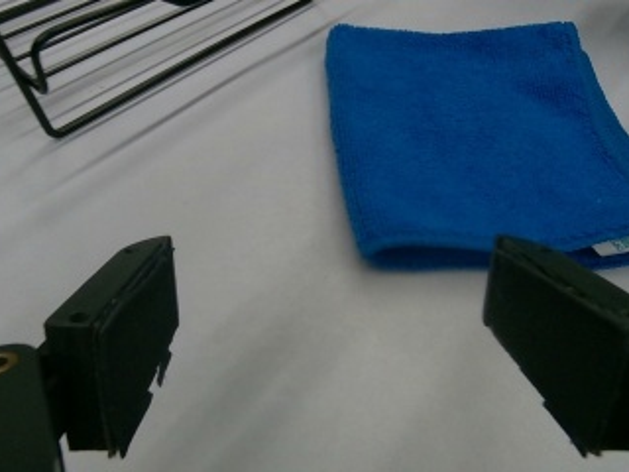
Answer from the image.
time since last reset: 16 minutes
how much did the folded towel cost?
can't tell from the photo
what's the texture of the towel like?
it looks soft and fuzzy, like terry or microfiber.
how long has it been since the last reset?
16 minutes
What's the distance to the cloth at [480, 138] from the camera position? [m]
0.22
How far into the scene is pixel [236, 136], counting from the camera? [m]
0.22
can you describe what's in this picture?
a folded blue towel lies on a white surface near a black wire rack, with two dark gripper fingers in the foreground.
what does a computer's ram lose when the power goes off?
the data stored in it
